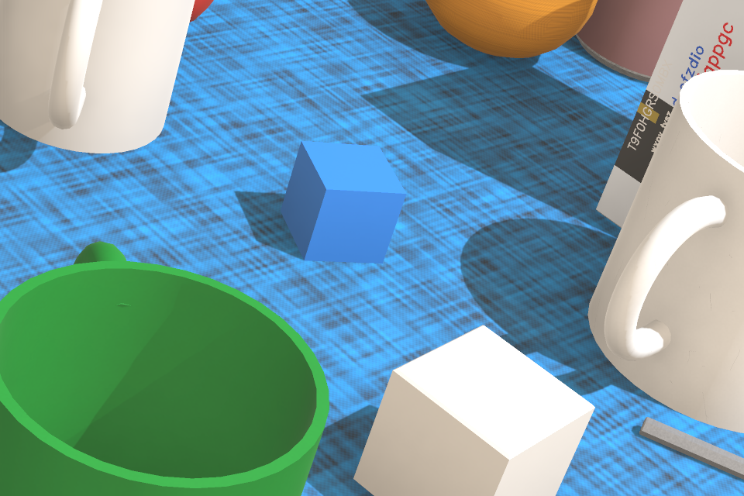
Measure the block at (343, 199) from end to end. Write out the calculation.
Actual size ≈ 4.1 cm
Endpoints: (339, 261), (347, 144)
Size in the image = √((347 - 339)² + (261 - 144)²) = 117 px
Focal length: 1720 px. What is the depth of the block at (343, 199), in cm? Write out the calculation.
Distance = focal length · actual size / size in the image = 1720 · 4.1 / 117 = 60.3 cm
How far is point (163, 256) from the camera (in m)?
0.56
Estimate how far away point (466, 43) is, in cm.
74.7
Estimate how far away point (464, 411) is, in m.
0.47
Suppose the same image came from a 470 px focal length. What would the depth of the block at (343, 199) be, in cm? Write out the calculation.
Distance = focal length · actual size / size in the image = 470 · 4.1 / 117 = 16.5 cm
